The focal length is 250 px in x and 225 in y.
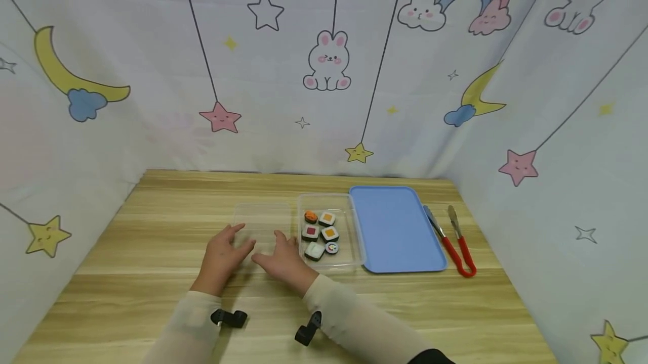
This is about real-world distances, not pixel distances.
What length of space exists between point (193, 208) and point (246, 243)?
20.6 centimetres

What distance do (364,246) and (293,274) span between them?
0.238 meters

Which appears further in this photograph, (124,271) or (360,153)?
(360,153)

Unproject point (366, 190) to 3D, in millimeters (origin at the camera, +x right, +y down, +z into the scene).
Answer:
(120, 30, 773)

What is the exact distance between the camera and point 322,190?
752mm

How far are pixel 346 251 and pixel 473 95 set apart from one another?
1.836 ft

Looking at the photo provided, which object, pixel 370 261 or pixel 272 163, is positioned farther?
pixel 272 163

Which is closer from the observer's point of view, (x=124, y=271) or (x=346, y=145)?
(x=124, y=271)

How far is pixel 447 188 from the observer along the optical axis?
33.24 inches

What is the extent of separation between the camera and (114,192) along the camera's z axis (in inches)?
25.95

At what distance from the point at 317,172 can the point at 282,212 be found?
0.215m

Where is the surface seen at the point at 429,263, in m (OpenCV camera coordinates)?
(0.252, 0.227, 0.616)

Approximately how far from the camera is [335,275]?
0.586 m

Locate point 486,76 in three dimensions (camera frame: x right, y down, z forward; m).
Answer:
(0.393, -0.292, 0.616)

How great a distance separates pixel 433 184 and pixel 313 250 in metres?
0.501

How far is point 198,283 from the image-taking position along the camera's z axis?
46.5 cm

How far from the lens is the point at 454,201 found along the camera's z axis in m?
0.799

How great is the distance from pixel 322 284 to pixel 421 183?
55.9 cm

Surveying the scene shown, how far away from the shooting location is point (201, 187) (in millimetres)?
713

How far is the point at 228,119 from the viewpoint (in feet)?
2.177

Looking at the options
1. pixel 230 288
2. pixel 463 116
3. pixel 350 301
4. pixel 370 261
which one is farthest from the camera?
pixel 463 116

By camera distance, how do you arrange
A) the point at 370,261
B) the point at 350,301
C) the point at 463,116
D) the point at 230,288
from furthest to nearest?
the point at 463,116 → the point at 370,261 → the point at 230,288 → the point at 350,301

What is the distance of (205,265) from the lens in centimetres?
49.4
